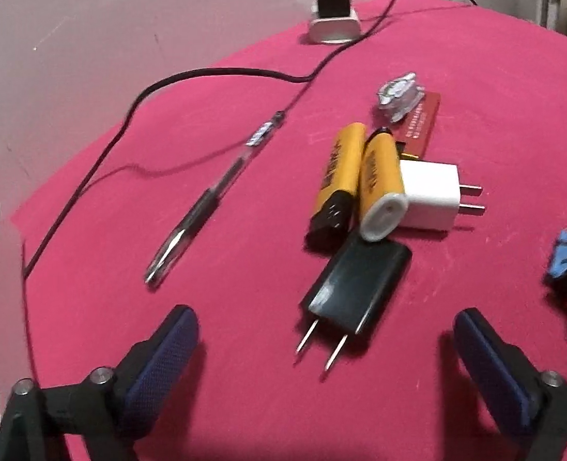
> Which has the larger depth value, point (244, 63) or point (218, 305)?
Point (244, 63)
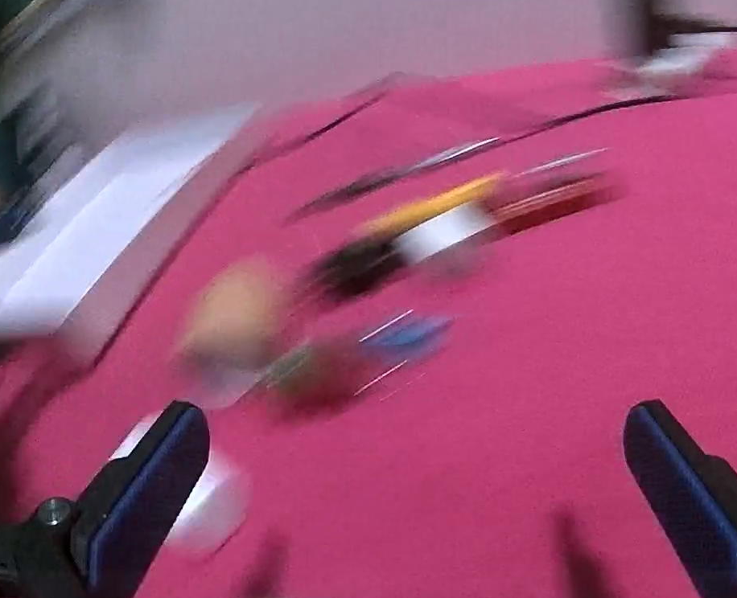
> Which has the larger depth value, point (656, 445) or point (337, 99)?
Point (337, 99)
